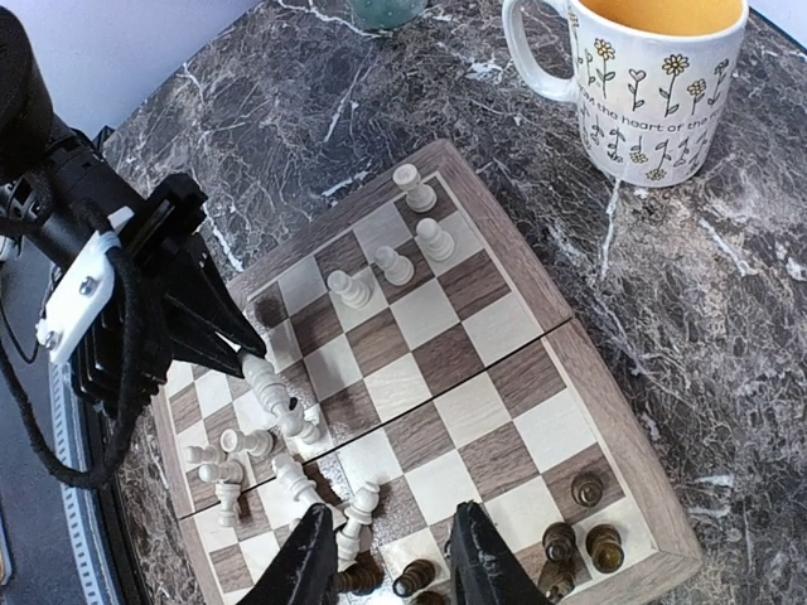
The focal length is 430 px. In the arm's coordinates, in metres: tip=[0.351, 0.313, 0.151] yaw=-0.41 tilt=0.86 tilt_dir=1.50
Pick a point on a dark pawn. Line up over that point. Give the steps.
Dark pawn: pixel (419, 574)
Where the gripper would land: (479, 486)
Gap right in the picture: about -0.028 m
Gap up in the picture: about -0.043 m
Picture right, in the arm's axes = (cos(yaw), sin(yaw)) = (cos(-0.41), sin(-0.41)) = (0.917, -0.399)
Picture up, in the arm's axes = (-sin(yaw), cos(yaw)) = (0.399, 0.917)
Move = gap right * picture right + gap up * picture up = -0.028 * (0.917, -0.399) + (-0.043) * (0.399, 0.917) = (-0.043, -0.028) m
Goal = tip + move = (0.351, 0.313) + (-0.043, -0.028) = (0.308, 0.285) m
Length of the move = sqrt((-0.043)^2 + (-0.028)^2) = 0.051 m
Lined up before the move (within 0.02 m)? 0.051 >= 0.02, so no
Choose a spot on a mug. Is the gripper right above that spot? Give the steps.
Mug: pixel (653, 59)
Where the gripper would land: (479, 486)
Gap right in the picture: about 0.104 m
Gap up in the picture: about 0.155 m
Picture right, in the arm's axes = (cos(yaw), sin(yaw)) = (cos(-0.41), sin(-0.41)) = (0.917, -0.399)
Picture up, in the arm's axes = (-sin(yaw), cos(yaw)) = (0.399, 0.917)
Move = gap right * picture right + gap up * picture up = 0.104 * (0.917, -0.399) + 0.155 * (0.399, 0.917) = (0.157, 0.101) m
Goal = tip + move = (0.351, 0.313) + (0.157, 0.101) = (0.508, 0.414) m
Length of the move = sqrt(0.157^2 + 0.101^2) = 0.187 m
Lined up (within 0.02 m)? 0.187 >= 0.02, so no
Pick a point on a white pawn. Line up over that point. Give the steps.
White pawn: pixel (421, 198)
Where the gripper would land: (479, 486)
Gap right in the picture: about -0.021 m
Gap up in the picture: about 0.157 m
Picture right, in the arm's axes = (cos(yaw), sin(yaw)) = (cos(-0.41), sin(-0.41)) = (0.917, -0.399)
Picture up, in the arm's axes = (-sin(yaw), cos(yaw)) = (0.399, 0.917)
Move = gap right * picture right + gap up * picture up = -0.021 * (0.917, -0.399) + 0.157 * (0.399, 0.917) = (0.043, 0.152) m
Goal = tip + move = (0.351, 0.313) + (0.043, 0.152) = (0.394, 0.465) m
Length of the move = sqrt(0.043^2 + 0.152^2) = 0.158 m
Lined up before the move (within 0.02 m)? 0.158 >= 0.02, so no
